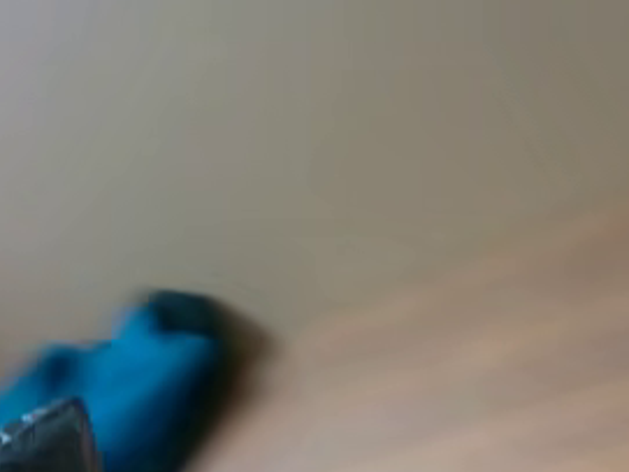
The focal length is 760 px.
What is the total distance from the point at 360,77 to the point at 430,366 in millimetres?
246

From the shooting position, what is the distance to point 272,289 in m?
0.827

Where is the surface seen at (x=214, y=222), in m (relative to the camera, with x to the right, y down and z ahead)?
(-0.096, -0.016, 0.801)

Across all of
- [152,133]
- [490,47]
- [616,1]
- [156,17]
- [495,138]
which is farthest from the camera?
[152,133]

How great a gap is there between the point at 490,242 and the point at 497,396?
21.8 centimetres

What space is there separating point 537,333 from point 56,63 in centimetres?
51.6

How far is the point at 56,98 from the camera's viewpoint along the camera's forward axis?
30.92 inches

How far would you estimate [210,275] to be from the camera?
0.850 metres

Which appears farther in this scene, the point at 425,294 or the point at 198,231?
the point at 198,231

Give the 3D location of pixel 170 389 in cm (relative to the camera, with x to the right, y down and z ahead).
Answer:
(-12.5, 13.7, 74.3)

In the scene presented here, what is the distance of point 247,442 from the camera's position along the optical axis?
27.88 inches

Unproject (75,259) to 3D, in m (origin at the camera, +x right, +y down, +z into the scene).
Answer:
(-0.257, 0.022, 0.914)

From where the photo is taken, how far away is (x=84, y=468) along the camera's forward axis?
0.333 ft

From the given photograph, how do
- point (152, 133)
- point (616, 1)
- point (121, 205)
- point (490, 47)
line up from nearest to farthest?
point (616, 1) → point (490, 47) → point (152, 133) → point (121, 205)

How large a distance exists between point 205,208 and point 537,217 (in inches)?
13.21

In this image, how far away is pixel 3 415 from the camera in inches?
33.35

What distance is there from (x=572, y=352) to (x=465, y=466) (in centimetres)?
10.0

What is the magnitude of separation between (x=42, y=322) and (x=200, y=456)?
349mm

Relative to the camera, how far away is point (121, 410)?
2.401 ft

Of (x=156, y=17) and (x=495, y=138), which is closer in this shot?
(x=495, y=138)

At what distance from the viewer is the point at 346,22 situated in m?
0.616

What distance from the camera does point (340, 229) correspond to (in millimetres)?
747
